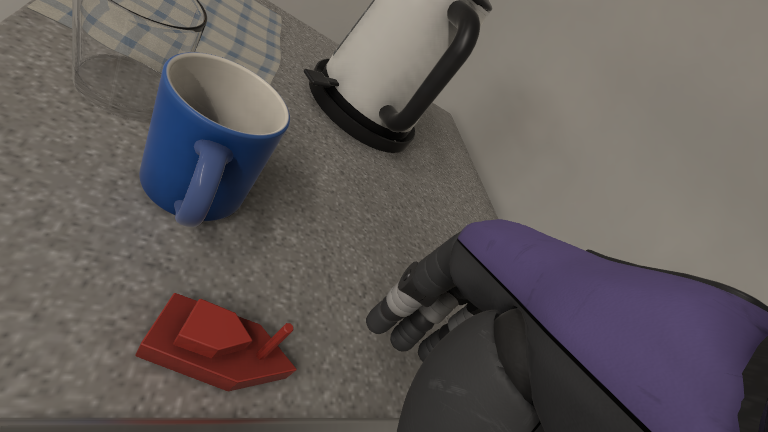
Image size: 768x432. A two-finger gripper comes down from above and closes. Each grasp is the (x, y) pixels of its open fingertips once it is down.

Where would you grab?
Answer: [[160, 308], [292, 354]]

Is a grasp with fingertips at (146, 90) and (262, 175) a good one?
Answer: Yes

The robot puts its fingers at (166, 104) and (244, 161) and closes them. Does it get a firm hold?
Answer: No

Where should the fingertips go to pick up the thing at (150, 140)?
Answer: [[148, 89], [261, 176]]

